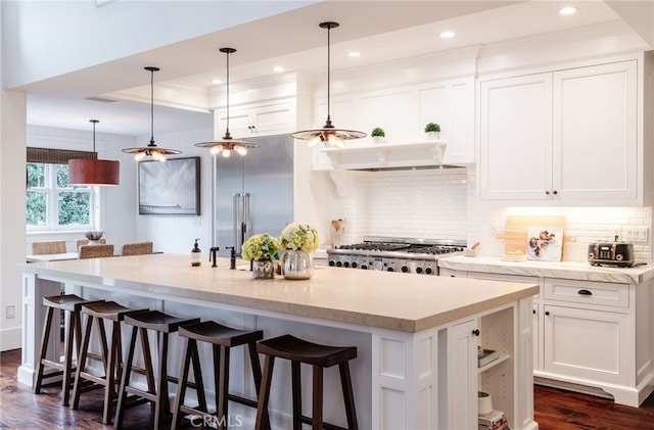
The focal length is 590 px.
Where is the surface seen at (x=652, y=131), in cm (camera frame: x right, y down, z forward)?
(239, -62, 430)

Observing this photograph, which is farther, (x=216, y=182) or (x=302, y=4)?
(x=216, y=182)

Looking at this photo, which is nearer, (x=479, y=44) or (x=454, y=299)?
(x=454, y=299)

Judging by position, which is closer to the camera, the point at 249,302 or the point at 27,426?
the point at 249,302

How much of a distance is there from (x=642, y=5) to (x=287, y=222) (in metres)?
3.56

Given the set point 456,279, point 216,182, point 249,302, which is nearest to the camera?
point 249,302

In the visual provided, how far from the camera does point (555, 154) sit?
446 centimetres

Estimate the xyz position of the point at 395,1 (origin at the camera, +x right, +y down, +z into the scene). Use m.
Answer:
(0.35, -1.10, 3.01)

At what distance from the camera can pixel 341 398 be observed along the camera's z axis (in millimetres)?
2928

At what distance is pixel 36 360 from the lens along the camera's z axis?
169 inches

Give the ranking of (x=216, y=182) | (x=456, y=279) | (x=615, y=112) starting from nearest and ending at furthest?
(x=456, y=279), (x=615, y=112), (x=216, y=182)

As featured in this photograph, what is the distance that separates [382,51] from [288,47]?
4.41 feet

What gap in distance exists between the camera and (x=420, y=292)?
293cm

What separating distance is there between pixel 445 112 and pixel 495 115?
0.44 metres

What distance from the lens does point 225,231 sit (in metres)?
6.23

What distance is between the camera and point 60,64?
4.81m

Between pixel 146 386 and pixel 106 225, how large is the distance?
18.9 feet

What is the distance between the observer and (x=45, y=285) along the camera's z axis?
4.37 m

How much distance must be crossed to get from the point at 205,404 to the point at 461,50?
3.38 meters

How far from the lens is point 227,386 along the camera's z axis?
3020 mm

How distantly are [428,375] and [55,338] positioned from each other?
3.17 m

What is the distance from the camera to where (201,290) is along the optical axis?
10.1ft

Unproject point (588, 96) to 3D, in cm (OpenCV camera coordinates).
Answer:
(192, -87, 431)
